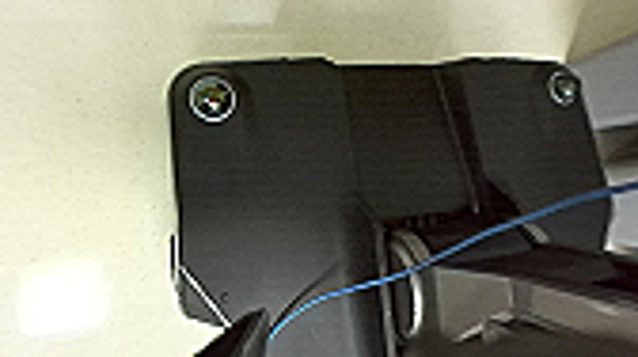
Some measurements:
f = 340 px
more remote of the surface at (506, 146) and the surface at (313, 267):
surface at (506, 146)
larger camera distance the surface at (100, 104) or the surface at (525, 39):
surface at (525, 39)
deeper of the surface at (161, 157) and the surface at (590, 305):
surface at (161, 157)
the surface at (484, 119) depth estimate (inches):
20.0
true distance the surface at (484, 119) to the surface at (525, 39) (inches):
23.1
